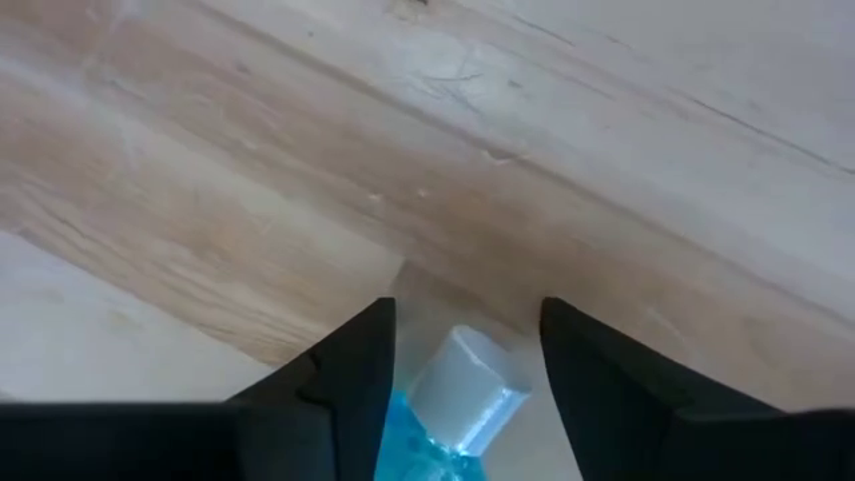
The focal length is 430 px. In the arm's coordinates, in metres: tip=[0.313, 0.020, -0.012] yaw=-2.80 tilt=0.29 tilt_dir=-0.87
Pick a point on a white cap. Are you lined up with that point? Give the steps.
White cap: at (448, 401)
Going straight down, the gripper lands at: (467, 315)
Error right in the image ≈ -0.003 m
Error up in the image ≈ -0.016 m
Image right, in the arm's axes = (cos(yaw), sin(yaw)) = (cos(-2.80), sin(-2.80)) = (-0.942, -0.335)
Image up, in the arm's axes = (-sin(yaw), cos(yaw)) = (0.335, -0.942)
Move = error right × image right + error up × image up = -0.003 × (-0.942, -0.335) + (-0.016) × (0.335, -0.942) = (-0.003, 0.016) m
Target = tip + move = (0.313, 0.020) + (-0.003, 0.016) = (0.310, 0.036) m
Length of the move = √((-0.003)² + 0.016²) = 0.016 m
Lined up (within 0.02 m)? 0.016 < 0.02, so yes
